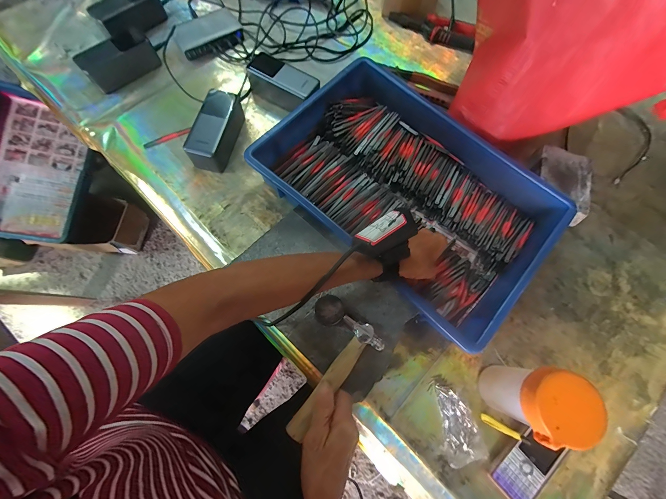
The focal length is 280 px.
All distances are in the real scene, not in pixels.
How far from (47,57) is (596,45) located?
2.931ft

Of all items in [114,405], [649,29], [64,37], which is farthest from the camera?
[64,37]

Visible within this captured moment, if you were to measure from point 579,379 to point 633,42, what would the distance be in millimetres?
401

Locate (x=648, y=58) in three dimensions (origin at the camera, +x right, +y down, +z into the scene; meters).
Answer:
(0.388, -0.235, 0.345)

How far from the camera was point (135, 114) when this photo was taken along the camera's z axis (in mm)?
519

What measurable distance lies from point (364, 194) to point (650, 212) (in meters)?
0.51

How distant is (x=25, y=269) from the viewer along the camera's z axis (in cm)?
91.2

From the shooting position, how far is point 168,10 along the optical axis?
1.924ft

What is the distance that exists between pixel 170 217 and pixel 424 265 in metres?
0.41

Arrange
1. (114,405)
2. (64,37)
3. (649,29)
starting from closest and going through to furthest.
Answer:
(114,405), (649,29), (64,37)

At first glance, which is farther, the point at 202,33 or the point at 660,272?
the point at 202,33

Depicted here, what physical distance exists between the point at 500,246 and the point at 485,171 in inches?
5.23

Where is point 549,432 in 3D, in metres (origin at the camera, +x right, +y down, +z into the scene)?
(0.212, 0.179, 0.276)

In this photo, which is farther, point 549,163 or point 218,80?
point 218,80

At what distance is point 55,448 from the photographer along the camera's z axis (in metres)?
0.15

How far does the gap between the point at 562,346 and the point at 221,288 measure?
494 millimetres

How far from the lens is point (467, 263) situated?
437 millimetres

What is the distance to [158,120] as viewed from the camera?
0.52 m

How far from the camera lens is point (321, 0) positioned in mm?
602

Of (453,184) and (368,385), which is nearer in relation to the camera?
(368,385)

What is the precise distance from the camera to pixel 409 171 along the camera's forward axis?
1.528 ft

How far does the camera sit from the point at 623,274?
0.46 m

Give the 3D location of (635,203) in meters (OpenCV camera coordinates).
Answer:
(0.539, -0.082, 0.502)
